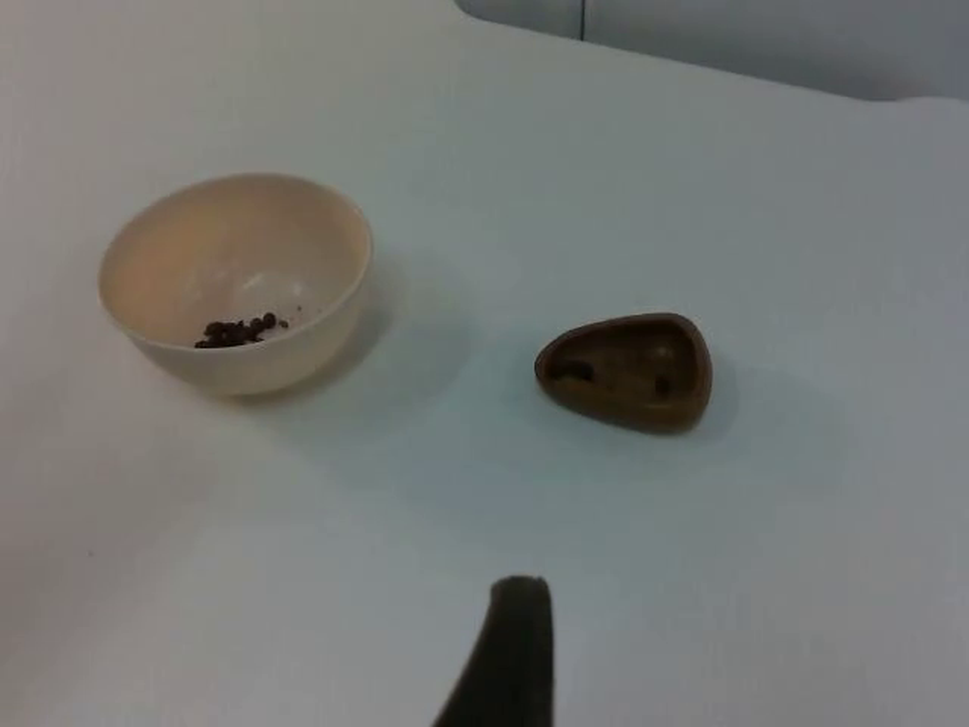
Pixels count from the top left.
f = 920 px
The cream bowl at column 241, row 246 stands 0.067 meters high.
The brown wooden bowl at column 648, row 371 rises 0.024 meters from the table.
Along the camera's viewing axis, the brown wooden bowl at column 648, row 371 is 0.517 meters out.
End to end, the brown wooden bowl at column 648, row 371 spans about 0.093 meters.
